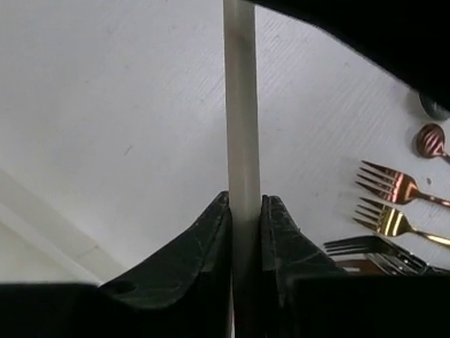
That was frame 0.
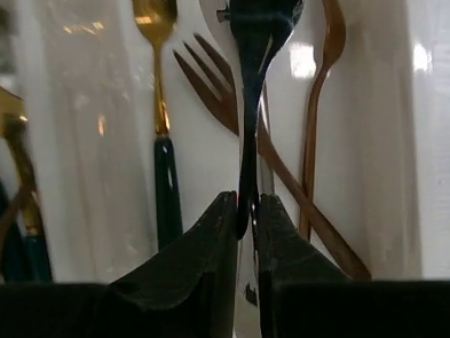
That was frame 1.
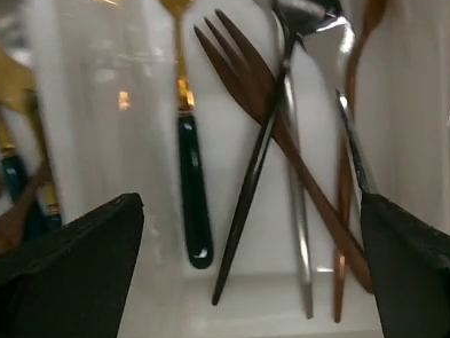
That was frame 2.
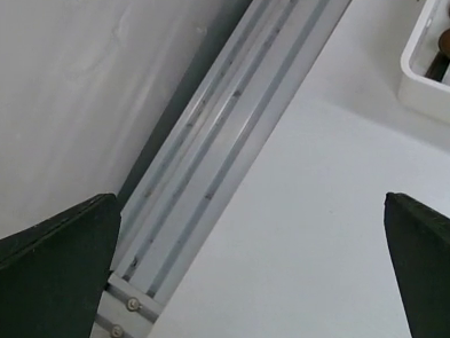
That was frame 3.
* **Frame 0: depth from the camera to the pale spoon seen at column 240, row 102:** 13 cm.
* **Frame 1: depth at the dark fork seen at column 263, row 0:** 12 cm.
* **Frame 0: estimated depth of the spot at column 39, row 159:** 37 cm.
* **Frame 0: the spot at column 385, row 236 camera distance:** 36 cm.
